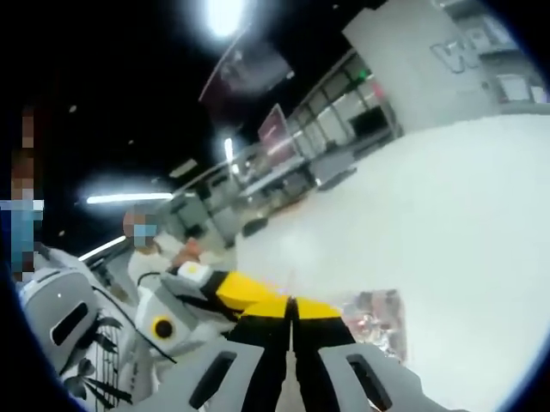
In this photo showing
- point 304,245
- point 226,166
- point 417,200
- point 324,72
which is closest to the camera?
point 417,200

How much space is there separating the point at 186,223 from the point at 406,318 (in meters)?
5.273

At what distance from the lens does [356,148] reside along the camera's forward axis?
212.5 centimetres

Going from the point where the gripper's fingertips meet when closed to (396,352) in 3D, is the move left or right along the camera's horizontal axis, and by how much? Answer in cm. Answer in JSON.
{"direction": "right", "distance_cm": 6.6}

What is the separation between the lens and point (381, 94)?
2003 millimetres

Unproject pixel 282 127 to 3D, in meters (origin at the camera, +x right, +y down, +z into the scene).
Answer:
(-0.022, -0.340, 0.655)

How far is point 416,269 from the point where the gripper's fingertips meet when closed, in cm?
12.0

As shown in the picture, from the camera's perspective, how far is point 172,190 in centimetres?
445.2

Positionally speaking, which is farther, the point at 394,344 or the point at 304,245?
the point at 304,245

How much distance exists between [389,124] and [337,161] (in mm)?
1092

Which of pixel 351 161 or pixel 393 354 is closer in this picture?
pixel 393 354

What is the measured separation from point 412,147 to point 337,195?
1.441 ft

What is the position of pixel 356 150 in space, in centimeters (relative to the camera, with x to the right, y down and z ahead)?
(87.7, -82.0, 212.8)

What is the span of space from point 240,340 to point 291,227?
39.7cm

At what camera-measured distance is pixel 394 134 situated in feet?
7.256

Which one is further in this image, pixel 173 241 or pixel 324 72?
pixel 324 72

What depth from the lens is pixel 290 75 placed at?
498mm

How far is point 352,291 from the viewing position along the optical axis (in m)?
0.171

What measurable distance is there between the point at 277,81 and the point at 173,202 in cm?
505.2

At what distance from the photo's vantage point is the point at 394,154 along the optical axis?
607mm

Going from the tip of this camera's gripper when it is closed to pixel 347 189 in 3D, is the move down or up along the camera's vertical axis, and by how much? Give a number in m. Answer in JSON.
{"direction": "up", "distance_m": 0.128}

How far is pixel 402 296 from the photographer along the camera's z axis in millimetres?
129

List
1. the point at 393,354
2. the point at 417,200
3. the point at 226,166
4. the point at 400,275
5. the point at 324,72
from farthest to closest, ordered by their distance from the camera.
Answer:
the point at 226,166, the point at 324,72, the point at 417,200, the point at 400,275, the point at 393,354

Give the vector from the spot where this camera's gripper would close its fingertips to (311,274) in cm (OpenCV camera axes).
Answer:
(2.1, 2.7, 11.2)

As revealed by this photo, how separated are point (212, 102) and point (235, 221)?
3.481 m

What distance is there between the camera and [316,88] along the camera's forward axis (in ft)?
12.099

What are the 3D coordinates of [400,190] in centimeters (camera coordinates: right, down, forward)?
(23.2, -5.0, 32.1)
